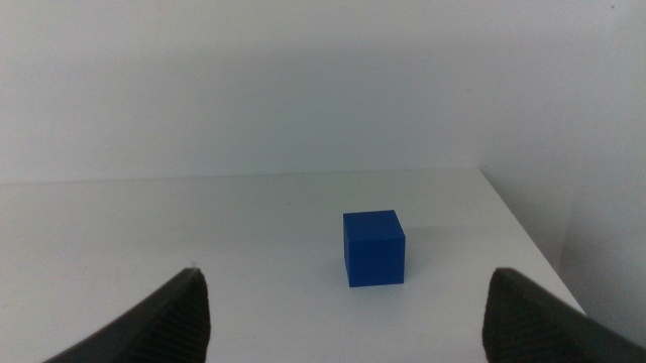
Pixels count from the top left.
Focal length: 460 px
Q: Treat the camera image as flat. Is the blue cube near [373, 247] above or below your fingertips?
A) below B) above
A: B
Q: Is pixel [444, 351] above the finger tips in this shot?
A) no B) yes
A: A
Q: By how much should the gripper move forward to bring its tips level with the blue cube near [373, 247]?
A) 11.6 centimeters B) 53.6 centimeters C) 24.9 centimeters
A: C
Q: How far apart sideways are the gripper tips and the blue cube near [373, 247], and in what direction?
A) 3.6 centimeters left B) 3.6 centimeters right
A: B
